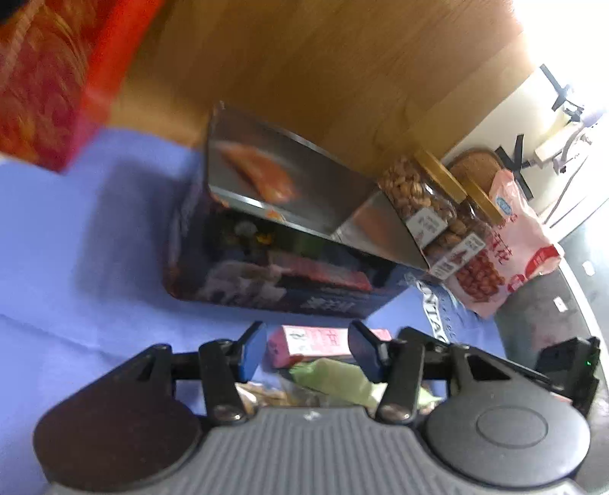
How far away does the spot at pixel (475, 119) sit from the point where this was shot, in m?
0.313 m

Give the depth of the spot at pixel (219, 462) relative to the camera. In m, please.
0.043 m

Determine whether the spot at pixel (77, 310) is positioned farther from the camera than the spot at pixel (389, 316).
Nope

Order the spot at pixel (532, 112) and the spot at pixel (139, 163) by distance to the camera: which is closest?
The spot at pixel (139, 163)

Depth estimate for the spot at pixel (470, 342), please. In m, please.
0.388 m

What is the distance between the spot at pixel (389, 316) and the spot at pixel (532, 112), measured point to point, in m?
0.404 m

